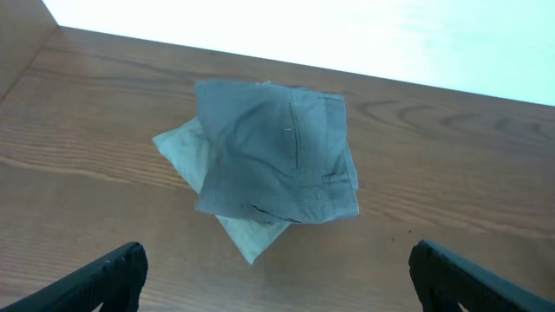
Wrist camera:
Report fingertip-to-grey shorts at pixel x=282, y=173 range. Roughly is fine.
34cm.
